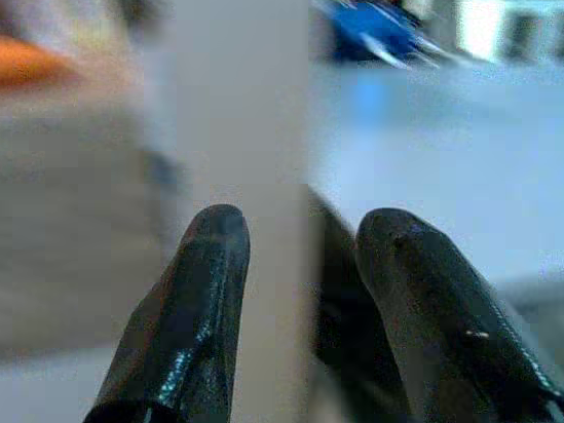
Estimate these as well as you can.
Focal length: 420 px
### closest to cam between the spot at pixel x=241, y=251 and the spot at pixel x=471, y=298?
spot at pixel x=471, y=298

### What distance is there between the spot at pixel x=143, y=310 and the spot at pixel x=241, y=251 (inches)? Roughly is fine. Number only.
1

### i need the depth for the spot at pixel x=397, y=347
Give it in inches. Roughly is fine. Number only.
3

### Judging from the image, how far is the spot at pixel x=479, y=297 from the spot at pixel x=397, y=347 (inches)? Roughly is fine. Number only.
1

